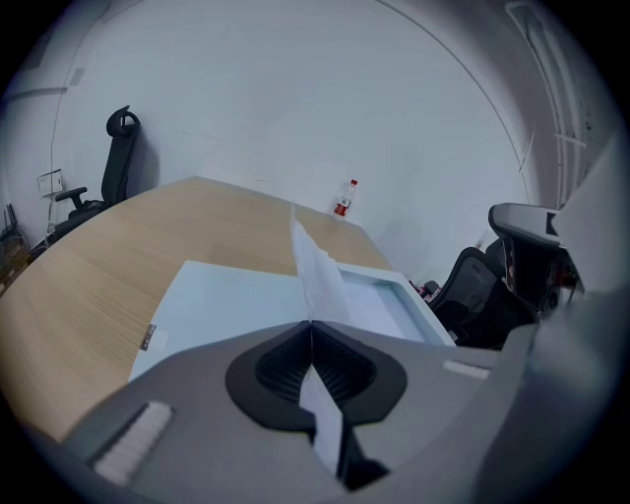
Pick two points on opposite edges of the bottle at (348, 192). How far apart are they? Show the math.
Physical size ≈ 21.2 cm
Edges: (337, 216), (355, 180)
Size in pixels = √((355 − 337)² + (216 − 180)²) = 40 px
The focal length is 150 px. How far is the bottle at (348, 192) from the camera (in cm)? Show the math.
Depth = focal length × physical size / size in pixels = 150 × 21.2 / 40 = 79.5 cm
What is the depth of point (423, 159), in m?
0.679
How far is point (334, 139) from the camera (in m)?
0.622
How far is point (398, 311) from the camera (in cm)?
30.5
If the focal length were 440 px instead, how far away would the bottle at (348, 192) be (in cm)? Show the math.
Depth = focal length × physical size / size in pixels = 440 × 21.2 / 40 = 233.2 cm
